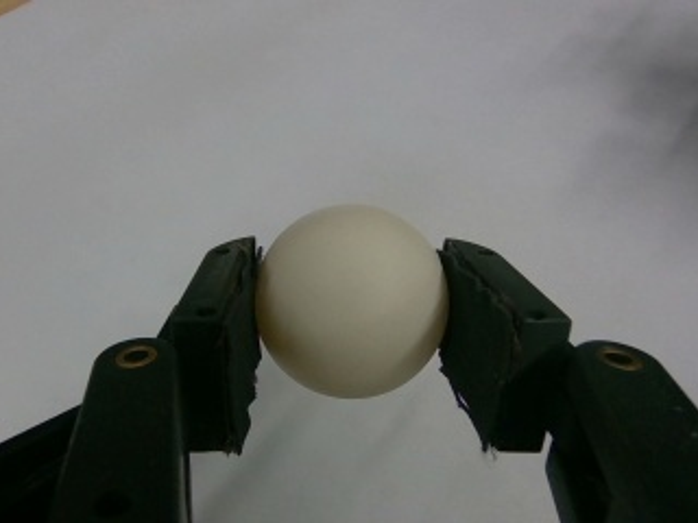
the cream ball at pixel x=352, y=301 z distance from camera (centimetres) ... 8
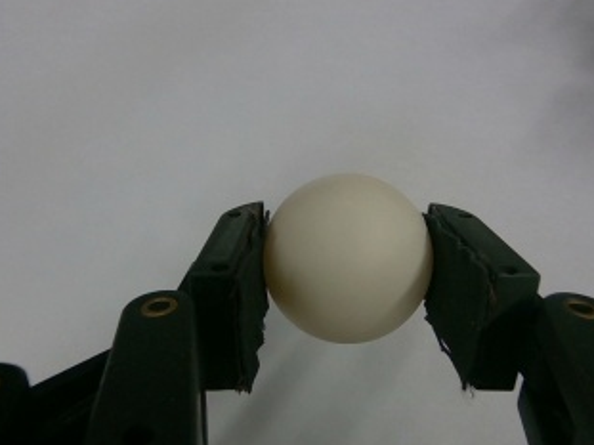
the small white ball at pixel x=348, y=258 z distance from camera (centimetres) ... 7
